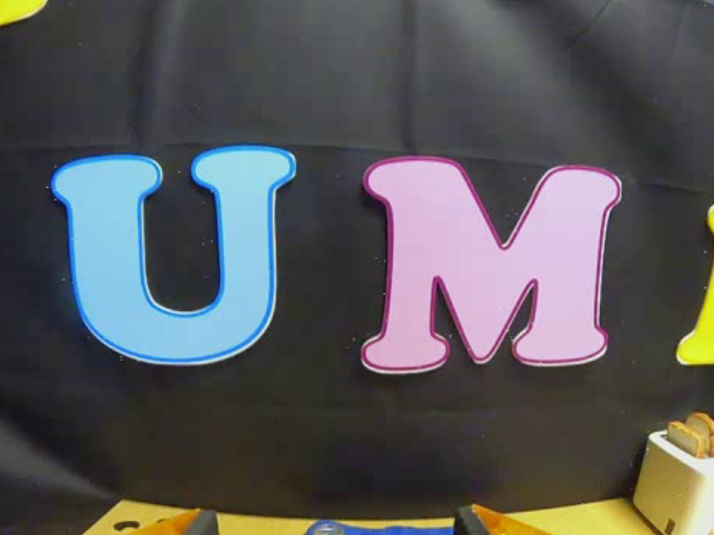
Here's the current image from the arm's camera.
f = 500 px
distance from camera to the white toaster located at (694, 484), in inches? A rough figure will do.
roughly 20in
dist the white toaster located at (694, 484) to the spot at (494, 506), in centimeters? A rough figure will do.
roughly 32cm
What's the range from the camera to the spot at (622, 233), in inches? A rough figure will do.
roughly 25in
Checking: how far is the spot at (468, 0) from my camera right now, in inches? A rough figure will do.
roughly 23in
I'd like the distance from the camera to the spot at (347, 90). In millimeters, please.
roughly 598mm
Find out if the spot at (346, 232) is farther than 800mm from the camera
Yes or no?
no
